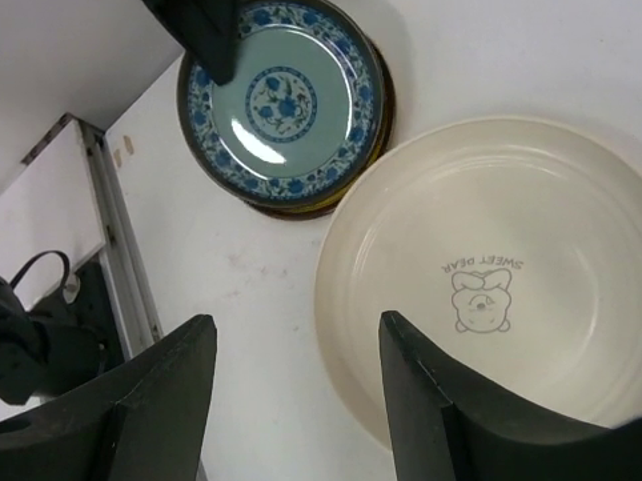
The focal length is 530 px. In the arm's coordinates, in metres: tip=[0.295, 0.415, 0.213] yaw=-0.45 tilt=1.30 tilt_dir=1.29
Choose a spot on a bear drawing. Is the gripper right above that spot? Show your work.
Bear drawing: pixel (480, 299)
Where the gripper would land: (473, 392)
Offset right in the image ≈ 0.013 m
Offset up in the image ≈ 0.049 m
Image right, in the arm's axes = (cos(yaw), sin(yaw)) = (cos(-0.45), sin(-0.45)) = (0.900, -0.435)
Image up, in the arm's axes = (-sin(yaw), cos(yaw)) = (0.435, 0.900)
Move = offset right × image right + offset up × image up = 0.013 × (0.900, -0.435) + 0.049 × (0.435, 0.900) = (0.033, 0.038) m
Goal = tip + move = (0.295, 0.415) + (0.033, 0.038) = (0.328, 0.453) m
Distance to move = √(0.033² + 0.038²) = 0.050 m
Lined up (within 0.02 m)? 0.050 ≥ 0.02, so no
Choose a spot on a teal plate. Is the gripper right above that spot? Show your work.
Teal plate: pixel (281, 135)
Where the gripper would land: (473, 392)
Offset right in the image ≈ -0.102 m
Offset up in the image ≈ 0.181 m
Image right, in the arm's axes = (cos(yaw), sin(yaw)) = (cos(-0.45), sin(-0.45)) = (0.900, -0.435)
Image up, in the arm's axes = (-sin(yaw), cos(yaw)) = (0.435, 0.900)
Move = offset right × image right + offset up × image up = -0.102 × (0.900, -0.435) + 0.181 × (0.435, 0.900) = (-0.013, 0.207) m
Goal = tip + move = (0.295, 0.415) + (-0.013, 0.207) = (0.282, 0.622) m
Distance to move = √((-0.013)² + 0.207²) = 0.207 m
Lined up (within 0.02 m)? 0.207 ≥ 0.02, so no
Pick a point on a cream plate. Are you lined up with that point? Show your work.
Cream plate: pixel (506, 232)
Where the gripper would land: (473, 392)
Offset right in the image ≈ 0.033 m
Offset up in the image ≈ 0.085 m
Image right, in the arm's axes = (cos(yaw), sin(yaw)) = (cos(-0.45), sin(-0.45)) = (0.900, -0.435)
Image up, in the arm's axes = (-sin(yaw), cos(yaw)) = (0.435, 0.900)
Move = offset right × image right + offset up × image up = 0.033 × (0.900, -0.435) + 0.085 × (0.435, 0.900) = (0.067, 0.062) m
Goal = tip + move = (0.295, 0.415) + (0.067, 0.062) = (0.362, 0.477) m
Distance to move = √(0.067² + 0.062²) = 0.091 m
Lined up (within 0.02 m)? 0.091 ≥ 0.02, so no
